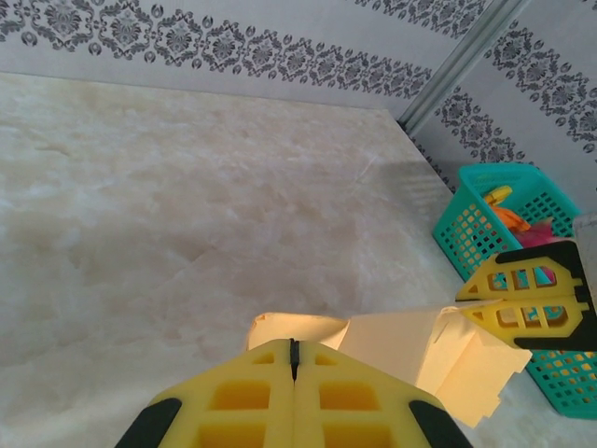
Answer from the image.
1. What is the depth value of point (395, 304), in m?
About 0.430 meters.
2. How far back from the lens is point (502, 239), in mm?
About 440 millimeters.
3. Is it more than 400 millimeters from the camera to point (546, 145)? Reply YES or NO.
YES.
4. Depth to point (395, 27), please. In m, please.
About 0.573 meters.
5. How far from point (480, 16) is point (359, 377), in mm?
About 758 millimeters.
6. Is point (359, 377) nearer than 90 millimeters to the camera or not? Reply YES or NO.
YES.
